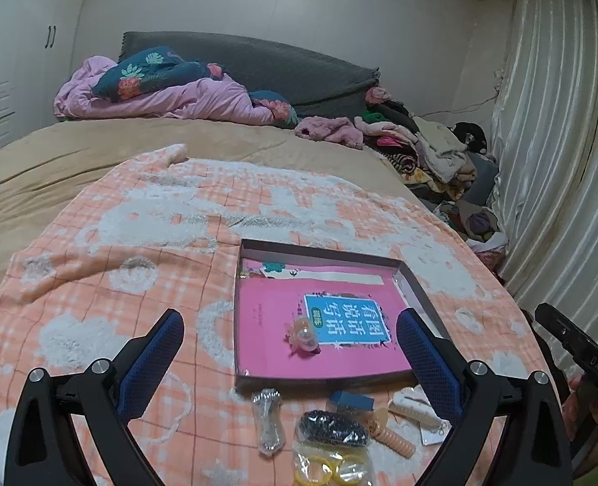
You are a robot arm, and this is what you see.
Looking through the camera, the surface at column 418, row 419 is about 239 millimetres away.
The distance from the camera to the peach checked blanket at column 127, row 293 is 289 millimetres.
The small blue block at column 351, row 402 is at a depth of 228 millimetres.
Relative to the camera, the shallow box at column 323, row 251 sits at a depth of 438 millimetres.
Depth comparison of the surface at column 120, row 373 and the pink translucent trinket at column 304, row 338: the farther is the pink translucent trinket at column 304, row 338.
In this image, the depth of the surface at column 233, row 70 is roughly 1624 millimetres.
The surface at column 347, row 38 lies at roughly 1685 millimetres from the camera.
